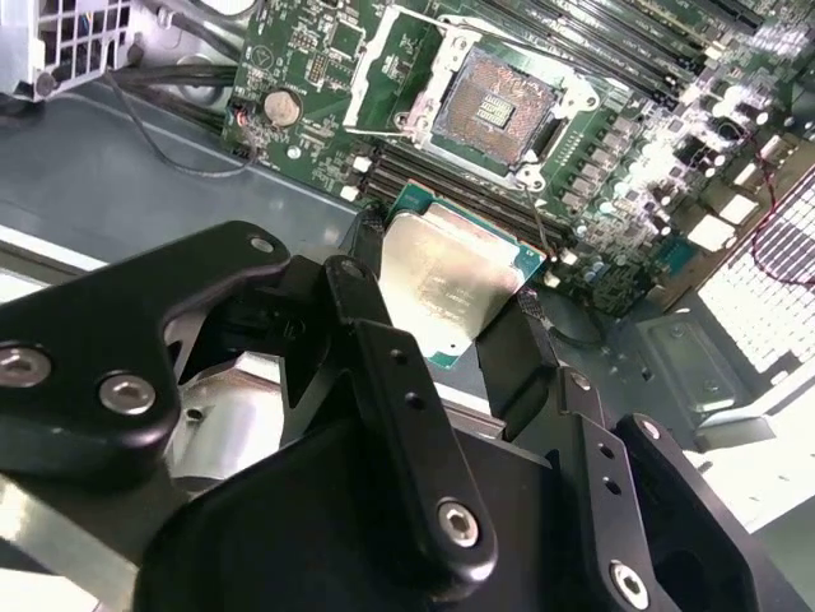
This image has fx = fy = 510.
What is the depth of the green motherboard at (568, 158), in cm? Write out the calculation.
True size ≈ 29.1 cm
Endpoints: (260, 158), (739, 158)
Size in the image = 739 - 260 = 479 px
Distance from the camera = focal length * true size / size in the image = 510 * 29.1 / 479 = 31.0 cm
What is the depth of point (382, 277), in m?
0.146
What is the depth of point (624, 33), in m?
0.266
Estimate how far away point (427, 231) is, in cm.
14.1
